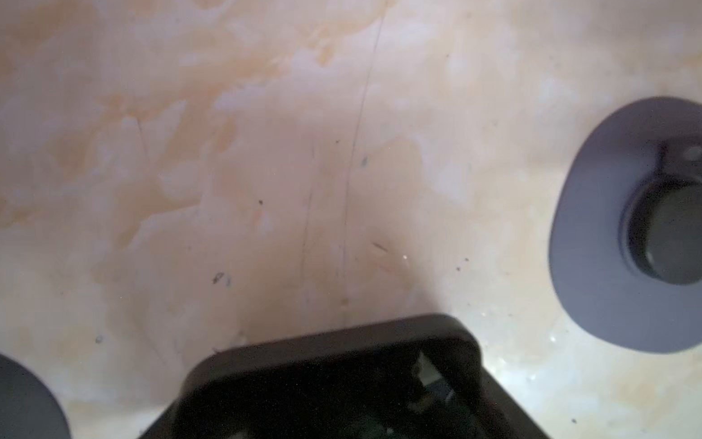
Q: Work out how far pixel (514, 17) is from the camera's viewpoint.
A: The depth is 0.095 metres.
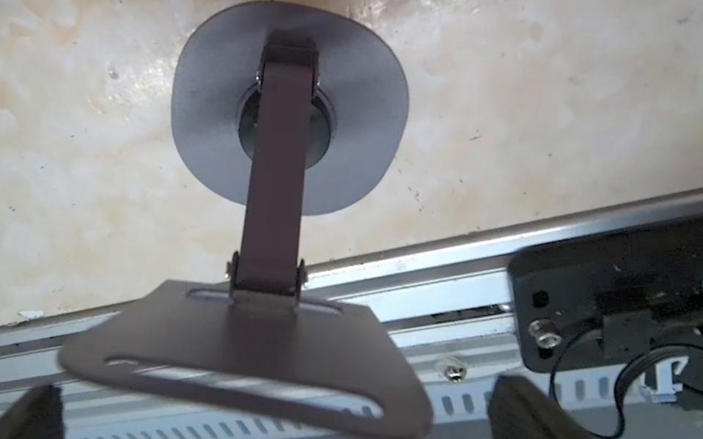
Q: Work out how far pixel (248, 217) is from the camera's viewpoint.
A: The depth is 0.126 metres.
